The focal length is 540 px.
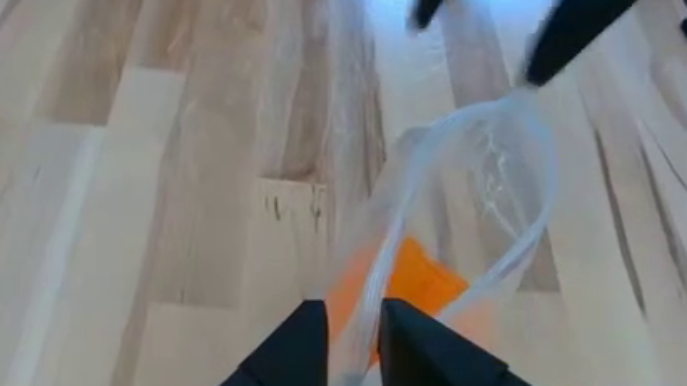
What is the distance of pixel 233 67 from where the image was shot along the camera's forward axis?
36.0 cm

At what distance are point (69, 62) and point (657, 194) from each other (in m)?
0.388

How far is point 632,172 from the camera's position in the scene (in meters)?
0.378

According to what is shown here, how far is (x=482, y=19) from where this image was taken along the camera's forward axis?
17.62 inches

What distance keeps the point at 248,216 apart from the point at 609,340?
8.06 inches

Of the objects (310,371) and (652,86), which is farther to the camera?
(652,86)

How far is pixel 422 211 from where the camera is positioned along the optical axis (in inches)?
12.67

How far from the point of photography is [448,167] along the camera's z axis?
0.346 m

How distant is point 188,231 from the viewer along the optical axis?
0.281m

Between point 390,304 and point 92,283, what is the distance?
202 mm

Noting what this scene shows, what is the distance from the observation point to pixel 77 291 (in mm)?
248

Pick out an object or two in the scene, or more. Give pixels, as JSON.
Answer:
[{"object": "clear plastic bag", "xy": [468, 193]}]

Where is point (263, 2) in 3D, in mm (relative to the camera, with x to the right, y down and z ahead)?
(-61, -141, 407)

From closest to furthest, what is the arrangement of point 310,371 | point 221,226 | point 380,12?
point 310,371 → point 221,226 → point 380,12

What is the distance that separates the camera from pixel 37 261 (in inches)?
9.95

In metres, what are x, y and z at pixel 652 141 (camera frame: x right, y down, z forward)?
(0.214, -0.035, 0.401)

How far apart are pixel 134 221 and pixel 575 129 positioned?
0.298m

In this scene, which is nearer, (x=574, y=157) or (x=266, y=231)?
(x=266, y=231)
